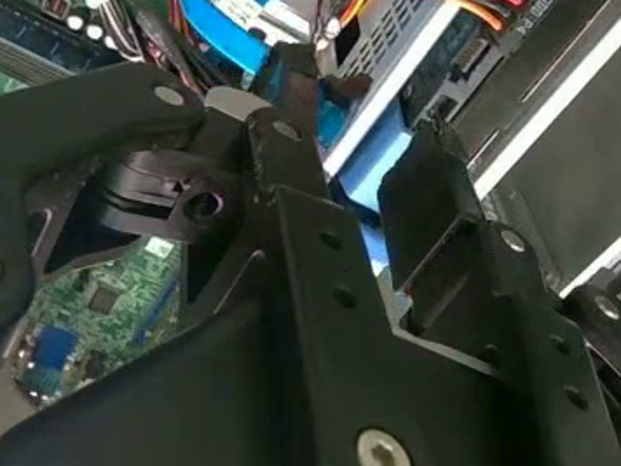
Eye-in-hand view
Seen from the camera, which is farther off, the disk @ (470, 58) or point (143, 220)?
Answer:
the disk @ (470, 58)
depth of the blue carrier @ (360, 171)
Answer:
about 199 mm
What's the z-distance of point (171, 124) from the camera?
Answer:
about 105 mm
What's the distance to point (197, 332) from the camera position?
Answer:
about 78 mm
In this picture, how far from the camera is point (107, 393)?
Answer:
about 67 mm
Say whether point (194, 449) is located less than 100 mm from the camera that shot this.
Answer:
yes
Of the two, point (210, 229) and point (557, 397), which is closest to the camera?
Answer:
point (557, 397)
